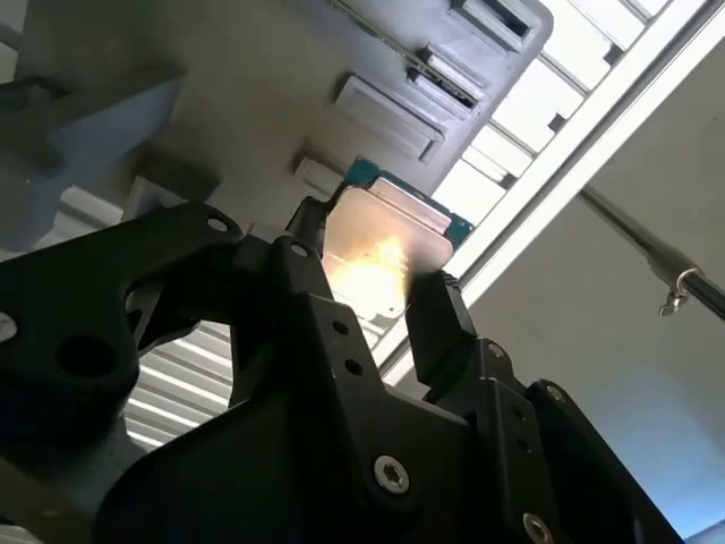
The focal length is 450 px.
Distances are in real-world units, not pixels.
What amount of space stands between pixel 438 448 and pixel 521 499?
0.015m

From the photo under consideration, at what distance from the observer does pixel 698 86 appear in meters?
1.001

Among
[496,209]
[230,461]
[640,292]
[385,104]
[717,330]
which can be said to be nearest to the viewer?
[230,461]

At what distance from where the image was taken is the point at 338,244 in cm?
14.0

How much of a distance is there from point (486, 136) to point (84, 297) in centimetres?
22.7

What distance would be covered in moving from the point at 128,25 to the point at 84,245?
18.7cm

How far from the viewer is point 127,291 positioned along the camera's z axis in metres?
0.076

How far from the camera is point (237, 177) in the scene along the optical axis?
0.830ft

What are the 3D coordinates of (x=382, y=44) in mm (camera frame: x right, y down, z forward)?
(10, -111, 219)

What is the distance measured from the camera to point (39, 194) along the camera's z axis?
115mm

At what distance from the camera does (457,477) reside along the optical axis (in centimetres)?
7.5

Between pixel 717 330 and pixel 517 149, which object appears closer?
pixel 517 149

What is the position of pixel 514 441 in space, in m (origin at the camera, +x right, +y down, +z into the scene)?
(0.028, 0.031, 0.082)

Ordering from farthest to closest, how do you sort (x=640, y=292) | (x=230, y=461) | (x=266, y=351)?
(x=640, y=292)
(x=266, y=351)
(x=230, y=461)

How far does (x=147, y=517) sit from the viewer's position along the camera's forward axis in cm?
5.1

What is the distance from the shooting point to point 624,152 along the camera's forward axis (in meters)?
1.078

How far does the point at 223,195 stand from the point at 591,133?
213mm

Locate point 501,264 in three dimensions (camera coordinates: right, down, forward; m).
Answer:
(0.091, -0.004, 0.292)

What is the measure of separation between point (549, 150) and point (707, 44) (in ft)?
0.284

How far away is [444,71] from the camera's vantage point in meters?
0.203

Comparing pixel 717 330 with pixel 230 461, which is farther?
pixel 717 330

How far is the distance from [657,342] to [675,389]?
25.9 centimetres
